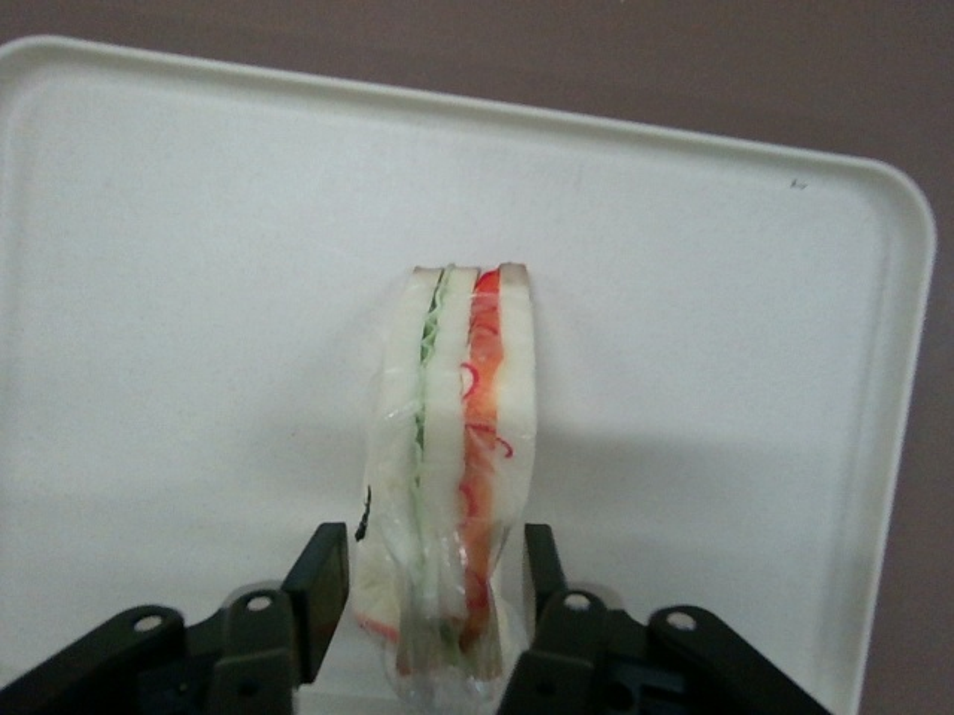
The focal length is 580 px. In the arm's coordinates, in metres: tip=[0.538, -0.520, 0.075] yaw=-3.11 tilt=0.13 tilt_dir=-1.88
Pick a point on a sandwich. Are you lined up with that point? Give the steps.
Sandwich: at (455, 447)
Spot straight below the gripper: (438, 550)
Gap right in the picture ≈ 0.005 m
Gap up in the picture ≈ 0.029 m
Picture right, in the arm's axes = (cos(yaw), sin(yaw)) = (cos(-3.11), sin(-3.11)) = (-1.000, -0.032)
Picture up, in the arm's axes = (-sin(yaw), cos(yaw)) = (0.032, -1.000)
Move = gap right · picture right + gap up · picture up = 0.005 · (-1.000, -0.032) + 0.029 · (0.032, -1.000) = (-0.004, -0.029) m
Target = tip + move = (0.538, -0.520) + (-0.004, -0.029) = (0.534, -0.549) m
Distance to move = √((-0.004)² + (-0.029)²) = 0.029 m
Lined up (within 0.02 m)? 0.029 ≥ 0.02, so no
